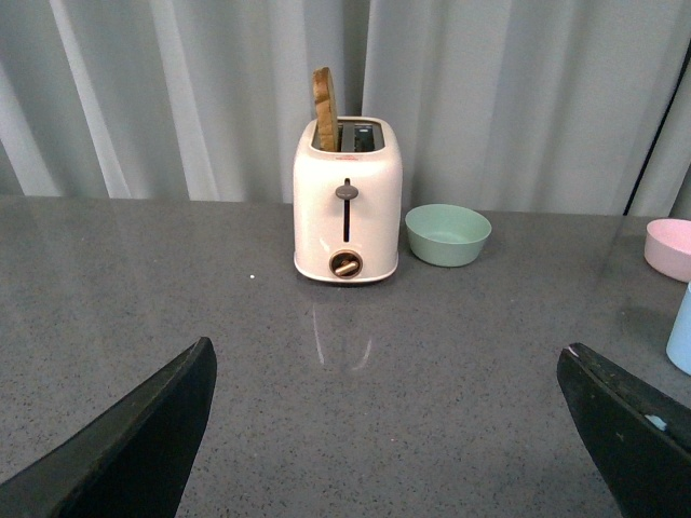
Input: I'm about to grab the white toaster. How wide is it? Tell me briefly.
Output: The breadth of the white toaster is about 12.0 cm.
